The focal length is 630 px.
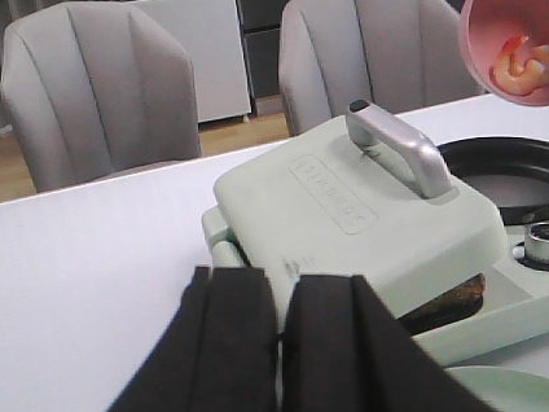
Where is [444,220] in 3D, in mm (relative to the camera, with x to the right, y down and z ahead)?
(114, 10, 424)

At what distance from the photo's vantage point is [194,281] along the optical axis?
0.356 ft

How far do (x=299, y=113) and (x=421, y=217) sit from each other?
949mm

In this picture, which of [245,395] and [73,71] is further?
[73,71]

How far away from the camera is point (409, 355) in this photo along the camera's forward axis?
85mm

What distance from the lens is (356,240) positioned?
0.44m

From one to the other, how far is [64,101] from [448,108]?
1.07 m

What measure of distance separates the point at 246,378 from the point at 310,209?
1.356 feet

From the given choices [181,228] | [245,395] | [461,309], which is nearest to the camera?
[245,395]

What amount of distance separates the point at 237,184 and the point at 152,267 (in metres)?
0.16

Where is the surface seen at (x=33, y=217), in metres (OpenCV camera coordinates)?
(-0.312, 0.014, 0.835)

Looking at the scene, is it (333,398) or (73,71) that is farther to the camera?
(73,71)

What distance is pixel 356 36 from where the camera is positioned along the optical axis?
1467mm

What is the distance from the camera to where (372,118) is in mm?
503

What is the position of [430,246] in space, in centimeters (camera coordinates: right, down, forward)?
(10.1, 2.6, 41.2)

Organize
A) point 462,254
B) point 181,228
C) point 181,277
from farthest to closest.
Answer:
1. point 181,228
2. point 181,277
3. point 462,254

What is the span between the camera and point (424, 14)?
4.710 ft

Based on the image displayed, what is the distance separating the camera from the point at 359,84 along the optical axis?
58.32 inches

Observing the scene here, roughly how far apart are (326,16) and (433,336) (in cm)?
113.3

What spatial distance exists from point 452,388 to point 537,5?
519 millimetres

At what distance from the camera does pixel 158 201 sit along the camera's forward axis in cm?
83.1

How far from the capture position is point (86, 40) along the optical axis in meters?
1.70

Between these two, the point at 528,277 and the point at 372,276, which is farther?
the point at 528,277
